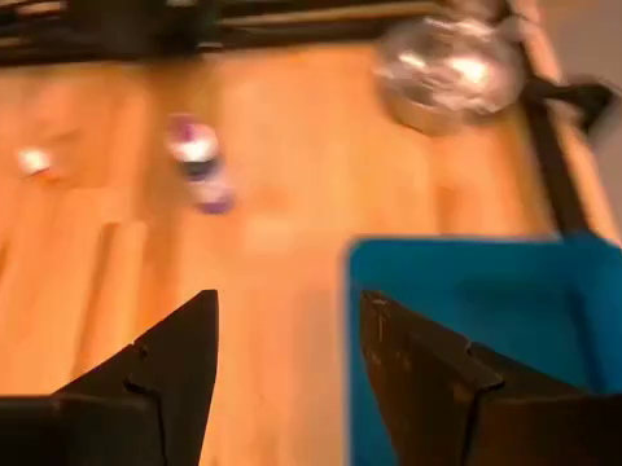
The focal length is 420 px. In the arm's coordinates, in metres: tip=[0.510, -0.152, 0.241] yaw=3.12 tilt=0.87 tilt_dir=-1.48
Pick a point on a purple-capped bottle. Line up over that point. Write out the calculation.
Purple-capped bottle: pixel (192, 140)
Going straight down, the gripper lands at: (308, 411)
Error right in the picture ~ -0.073 m
Error up in the picture ~ 0.176 m
Picture right, in the arm's axes = (cos(yaw), sin(yaw)) = (cos(3.12), sin(3.12)) = (-1.000, 0.022)
Picture up, in the arm's axes = (-sin(yaw), cos(yaw)) = (-0.022, -1.000)
Move = error right * picture right + error up * picture up = -0.073 * (-1.000, 0.022) + 0.176 * (-0.022, -1.000) = (0.069, -0.178) m
Goal = tip + move = (0.510, -0.152) + (0.069, -0.178) = (0.579, -0.330) m
Length of the move = sqrt(0.069**2 + (-0.178)**2) = 0.191 m
Lined up already (within 0.02 m)? 0.191 >= 0.02, so no
